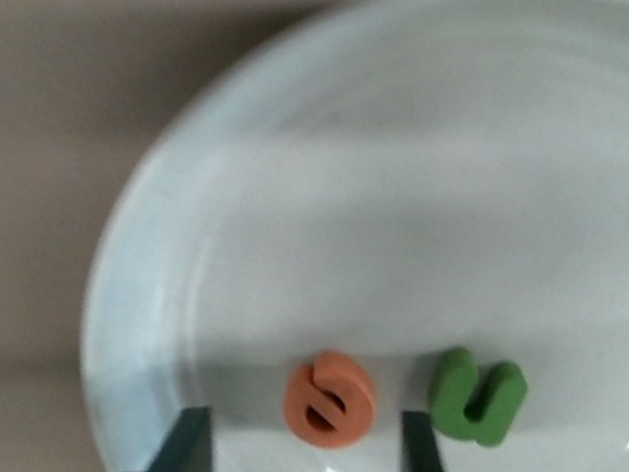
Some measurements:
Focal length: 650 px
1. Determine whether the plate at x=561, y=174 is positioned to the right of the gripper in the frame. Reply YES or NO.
YES
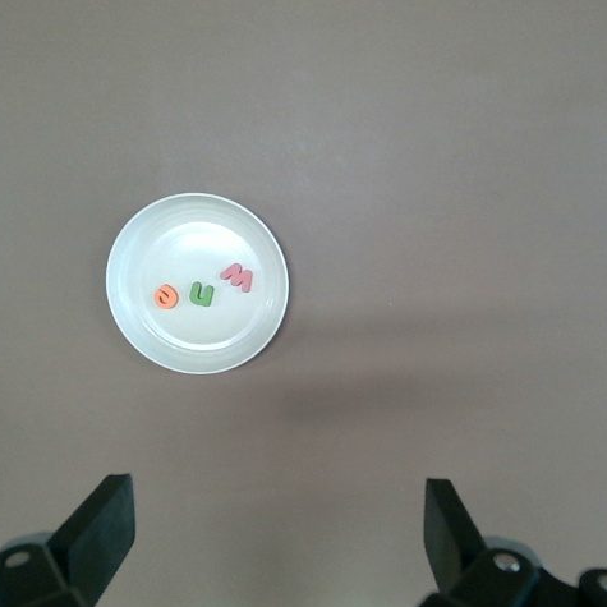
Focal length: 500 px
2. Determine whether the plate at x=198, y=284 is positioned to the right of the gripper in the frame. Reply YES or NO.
NO
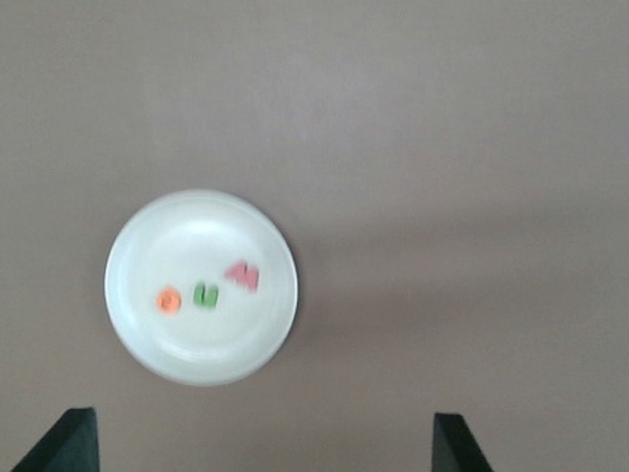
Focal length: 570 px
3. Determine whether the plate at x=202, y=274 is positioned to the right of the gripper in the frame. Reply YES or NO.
NO
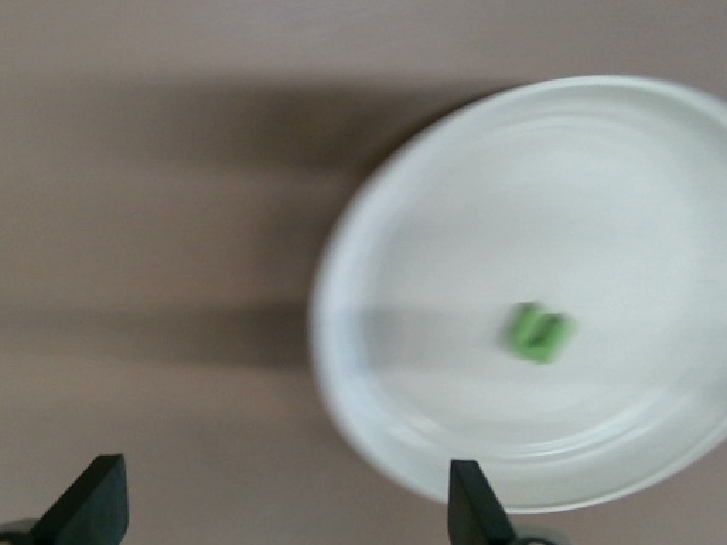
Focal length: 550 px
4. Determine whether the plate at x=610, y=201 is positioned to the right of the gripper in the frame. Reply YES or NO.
YES
